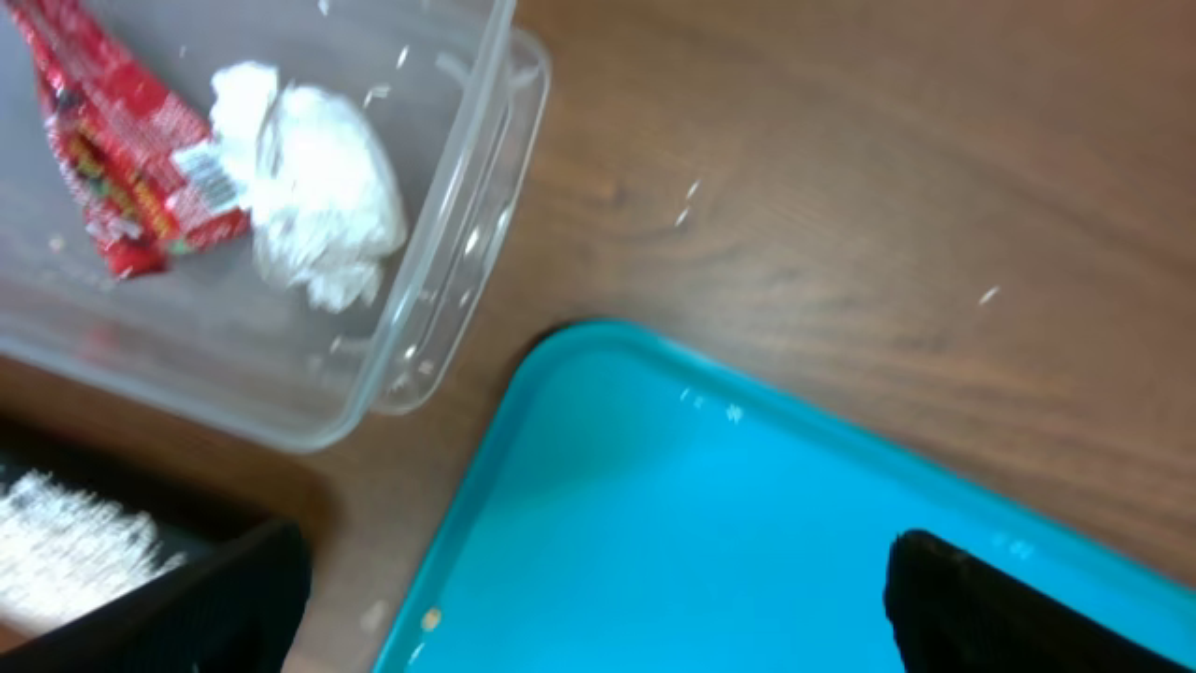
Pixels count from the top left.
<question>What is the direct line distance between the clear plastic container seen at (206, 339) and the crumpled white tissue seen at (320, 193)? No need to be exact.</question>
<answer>4 in.</answer>
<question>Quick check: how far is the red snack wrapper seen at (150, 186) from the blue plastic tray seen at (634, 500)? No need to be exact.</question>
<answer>10 in.</answer>
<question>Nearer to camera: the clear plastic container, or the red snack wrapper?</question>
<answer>The red snack wrapper.</answer>
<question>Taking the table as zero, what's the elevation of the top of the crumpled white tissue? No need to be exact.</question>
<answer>2 in.</answer>
